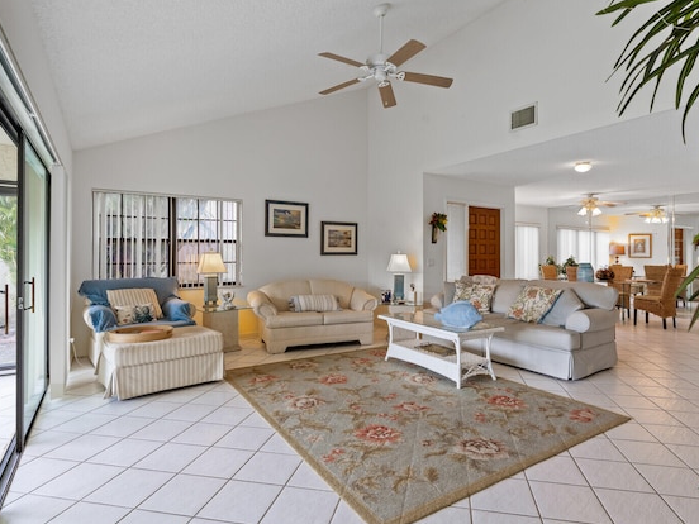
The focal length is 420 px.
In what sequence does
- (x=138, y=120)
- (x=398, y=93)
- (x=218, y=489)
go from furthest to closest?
1. (x=398, y=93)
2. (x=138, y=120)
3. (x=218, y=489)

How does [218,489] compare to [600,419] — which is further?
[600,419]

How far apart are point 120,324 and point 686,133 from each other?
622 centimetres

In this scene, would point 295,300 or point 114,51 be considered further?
point 295,300

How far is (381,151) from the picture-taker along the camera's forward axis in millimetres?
6950

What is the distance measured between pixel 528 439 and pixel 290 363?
2609 millimetres

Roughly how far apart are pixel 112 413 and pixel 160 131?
11.6 ft

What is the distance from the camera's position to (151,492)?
7.14 feet

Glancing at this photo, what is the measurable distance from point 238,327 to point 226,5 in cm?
390

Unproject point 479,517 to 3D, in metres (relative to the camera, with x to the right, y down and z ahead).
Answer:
(0.61, 1.19, 1.93)

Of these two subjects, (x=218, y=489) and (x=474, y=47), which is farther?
(x=474, y=47)

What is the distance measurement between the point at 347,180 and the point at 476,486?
18.1ft

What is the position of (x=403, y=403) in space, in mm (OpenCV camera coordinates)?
(436, 1134, 3332)

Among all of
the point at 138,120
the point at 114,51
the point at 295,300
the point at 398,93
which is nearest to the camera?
the point at 114,51

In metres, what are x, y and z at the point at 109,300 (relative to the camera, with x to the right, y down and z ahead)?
(-2.56, 0.41, 4.56)

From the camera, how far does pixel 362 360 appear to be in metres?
4.68

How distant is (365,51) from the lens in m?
4.76

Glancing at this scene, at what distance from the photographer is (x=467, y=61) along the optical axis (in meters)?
5.34

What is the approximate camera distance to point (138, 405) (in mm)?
3366

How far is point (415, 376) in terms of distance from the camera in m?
4.03

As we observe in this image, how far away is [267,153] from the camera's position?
6.21m

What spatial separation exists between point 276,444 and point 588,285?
11.6 feet

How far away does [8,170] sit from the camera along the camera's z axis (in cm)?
241
